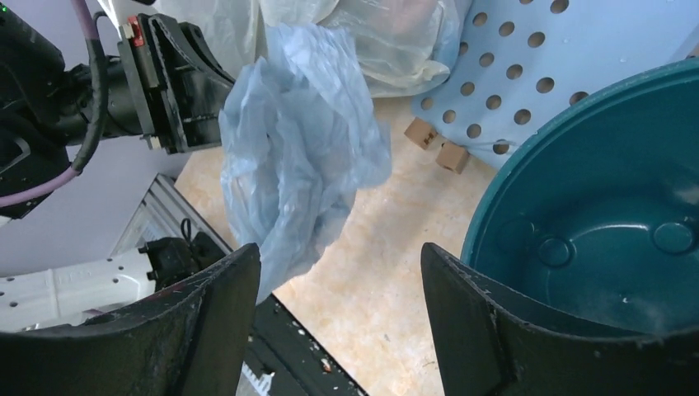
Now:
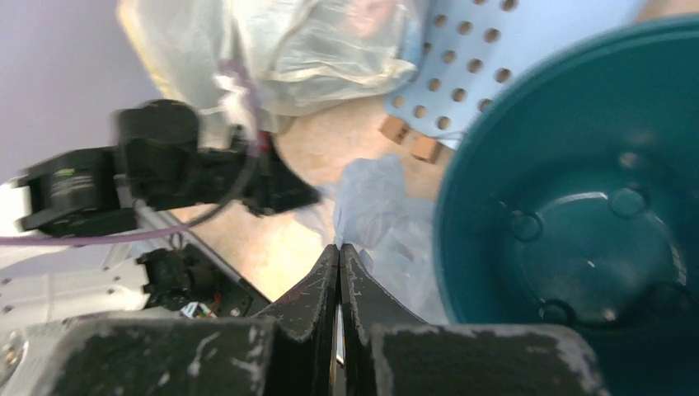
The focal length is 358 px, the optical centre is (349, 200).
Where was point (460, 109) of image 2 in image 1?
[493, 117]
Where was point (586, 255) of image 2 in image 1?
[620, 290]
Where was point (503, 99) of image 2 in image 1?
[555, 126]
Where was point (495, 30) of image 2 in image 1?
[541, 34]
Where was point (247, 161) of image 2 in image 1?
moved
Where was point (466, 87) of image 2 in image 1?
[502, 94]
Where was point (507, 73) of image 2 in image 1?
[551, 82]
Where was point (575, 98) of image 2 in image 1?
[638, 128]
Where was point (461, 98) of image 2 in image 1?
[495, 106]
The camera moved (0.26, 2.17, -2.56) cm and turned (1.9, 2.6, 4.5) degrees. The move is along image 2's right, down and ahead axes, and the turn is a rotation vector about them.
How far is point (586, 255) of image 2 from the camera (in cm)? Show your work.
In image 1: (620, 290)
Lens distortion: small
Without the rotation = (620, 290) rotated by (-1.9, -2.6, -4.5) degrees = (604, 279)
Disparity in y = 279 − 255 = 24 px
Pixels from centre = 279 − 200 = 79 px
Depth = (focal length × move down − pixels from centre × move ahead) ÷ disparity = (358 × 2.17 − 79 × (-2.56)) ÷ 24 = (776.86 − (-202.24)) ÷ 24 = 979.1 ÷ 24 = 40.8 cm
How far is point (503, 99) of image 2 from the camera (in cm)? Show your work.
In image 1: (555, 126)
Lens distortion: small
Without the rotation = (555, 126) rotated by (-1.9, -2.6, -4.5) degrees = (527, 125)
Disparity in y = 125 − 99 = 26 px
Pixels from centre = 125 − 200 = -75 px
Depth = (focal length × move down − pixels from centre × move ahead) ÷ disparity = (358 × 2.17 − (-75) × (-2.56)) ÷ 26 = (776.86 − 192) ÷ 26 = 584.86 ÷ 26 = 22.5 cm
